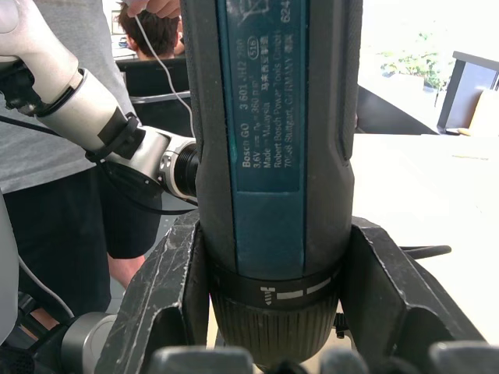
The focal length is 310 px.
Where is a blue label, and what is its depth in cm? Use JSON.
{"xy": [262, 31], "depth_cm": 5.5}
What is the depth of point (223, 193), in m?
0.065
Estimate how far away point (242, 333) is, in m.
0.081
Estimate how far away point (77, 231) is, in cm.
56.6
